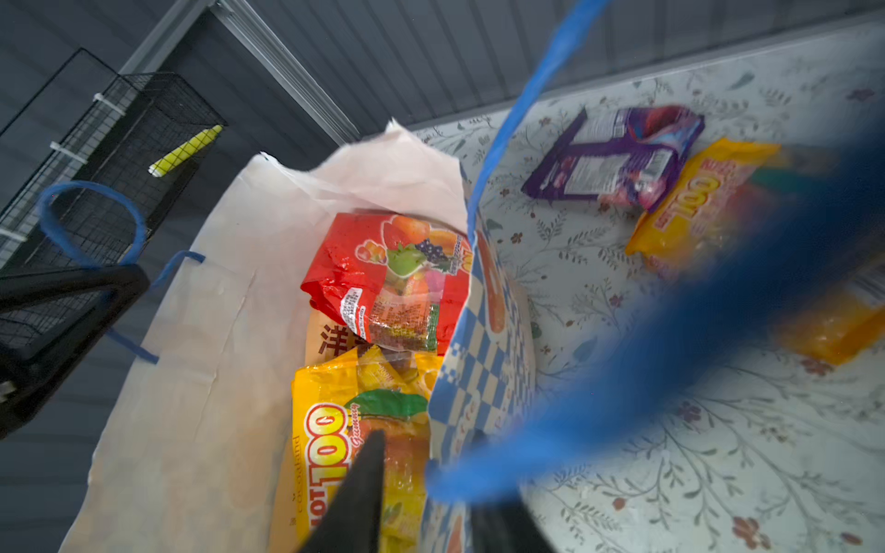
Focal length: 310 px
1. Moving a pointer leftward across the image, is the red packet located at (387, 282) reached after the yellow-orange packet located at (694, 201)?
Yes.
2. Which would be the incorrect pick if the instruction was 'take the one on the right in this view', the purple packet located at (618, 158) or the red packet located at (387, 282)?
The red packet.
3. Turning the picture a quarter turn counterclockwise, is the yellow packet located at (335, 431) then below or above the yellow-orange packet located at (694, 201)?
Below.
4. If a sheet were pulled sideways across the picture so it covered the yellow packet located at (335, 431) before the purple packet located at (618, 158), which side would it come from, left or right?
Left.
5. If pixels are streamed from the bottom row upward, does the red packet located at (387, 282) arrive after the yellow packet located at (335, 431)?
Yes.
